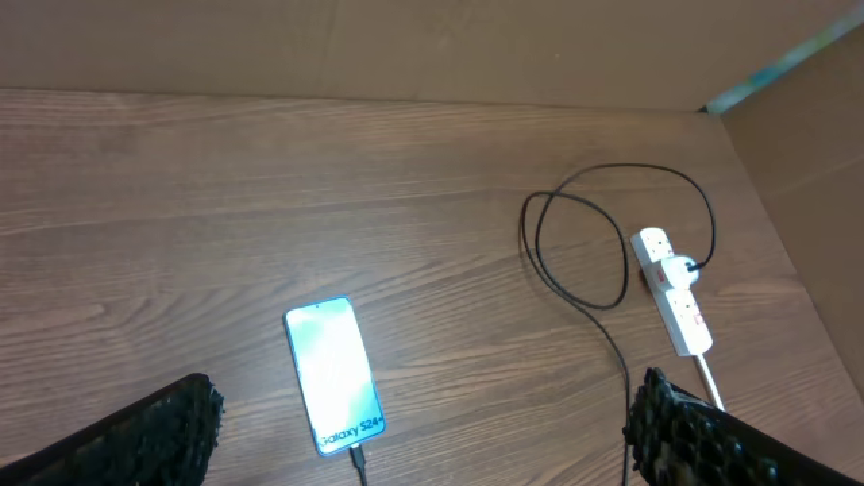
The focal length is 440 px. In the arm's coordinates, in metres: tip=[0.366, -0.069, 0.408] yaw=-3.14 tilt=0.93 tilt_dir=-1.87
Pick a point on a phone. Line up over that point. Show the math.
Phone: pixel (334, 373)
Going straight down, the gripper lands at: (280, 426)
Offset right in the image ≈ 0.048 m
Offset up in the image ≈ 0.055 m
Image right, in the arm's axes = (cos(yaw), sin(yaw)) = (cos(-3.14), sin(-3.14)) = (-1.000, -0.002)
Image up, in the arm's axes = (-sin(yaw), cos(yaw)) = (0.002, -1.000)
Move = offset right × image right + offset up × image up = 0.048 × (-1.000, -0.002) + 0.055 × (0.002, -1.000) = (-0.048, -0.055) m
New position = tip + move = (0.366, -0.069) + (-0.048, -0.055) = (0.318, -0.124) m
Length of the move = √((-0.048)² + (-0.055)²) = 0.073 m
Lined up before the move (within 0.02 m)? 0.073 ≥ 0.02, so no
